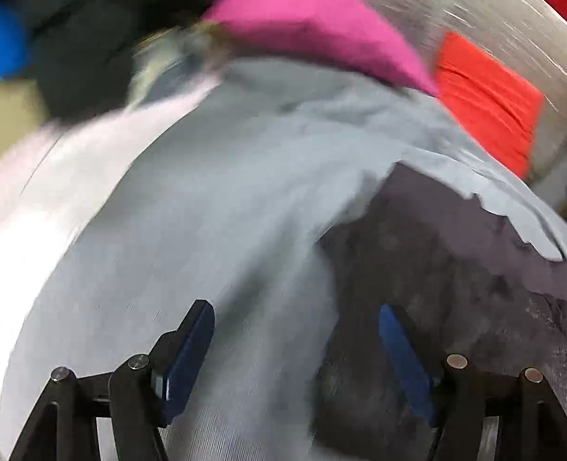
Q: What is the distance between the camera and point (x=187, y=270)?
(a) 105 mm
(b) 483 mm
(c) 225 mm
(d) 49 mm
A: (c) 225 mm
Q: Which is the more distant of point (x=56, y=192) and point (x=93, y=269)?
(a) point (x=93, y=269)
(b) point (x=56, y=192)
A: (b) point (x=56, y=192)
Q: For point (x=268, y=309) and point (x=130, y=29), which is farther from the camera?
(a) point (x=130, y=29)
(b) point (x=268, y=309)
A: (a) point (x=130, y=29)
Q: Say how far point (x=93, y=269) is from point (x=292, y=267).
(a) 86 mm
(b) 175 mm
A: (b) 175 mm
